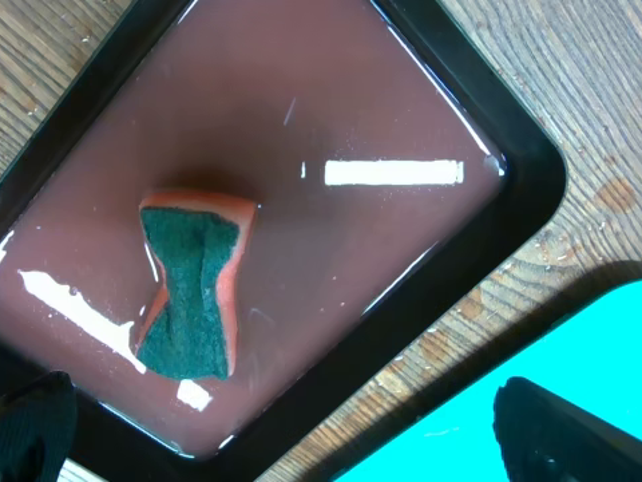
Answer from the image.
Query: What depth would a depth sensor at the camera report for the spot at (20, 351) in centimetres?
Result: 22.4 cm.
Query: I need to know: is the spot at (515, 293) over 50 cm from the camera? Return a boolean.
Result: False
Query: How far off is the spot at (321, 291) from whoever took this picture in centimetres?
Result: 24.0 cm.
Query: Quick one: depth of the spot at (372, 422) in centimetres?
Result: 28.1 cm.
